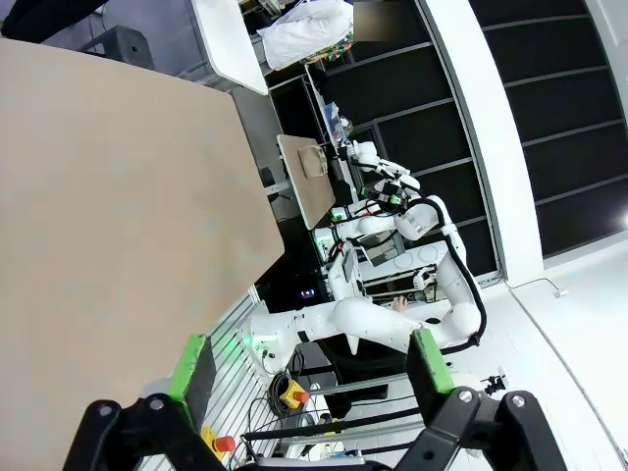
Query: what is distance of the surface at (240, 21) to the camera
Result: Around 1.52 m.
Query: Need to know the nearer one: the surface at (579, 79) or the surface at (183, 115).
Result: The surface at (183, 115).
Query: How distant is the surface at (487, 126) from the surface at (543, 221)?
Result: Around 1.32 m.
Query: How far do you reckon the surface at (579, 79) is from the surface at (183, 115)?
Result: Around 4.54 m.
